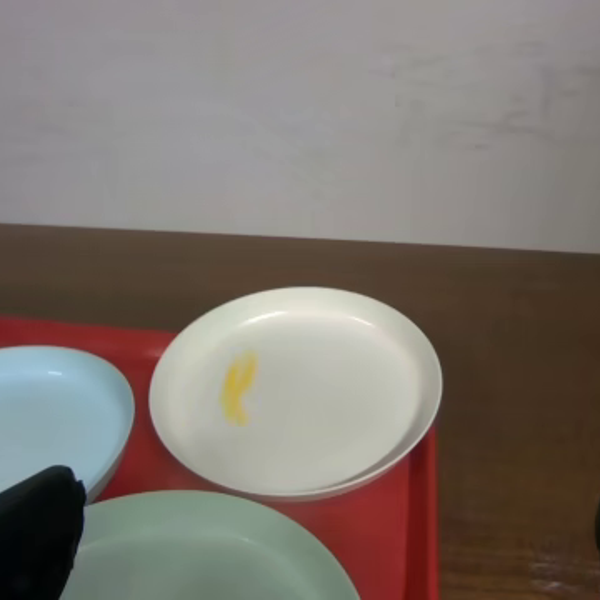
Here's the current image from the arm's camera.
> After a 80 mm push forward along its pointing axis, is the end effector still shy of the pale green plate at (177,544)? True or false?
True
> The red tray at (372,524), left or right of the fingertips, and how much?
18 mm right
> How far is the white plate at (295,432) displaced sideways from the gripper fingers?
27 mm left
> How much do the fingers need to go left or right to get in line with the pale green plate at (177,544)?
80 mm left
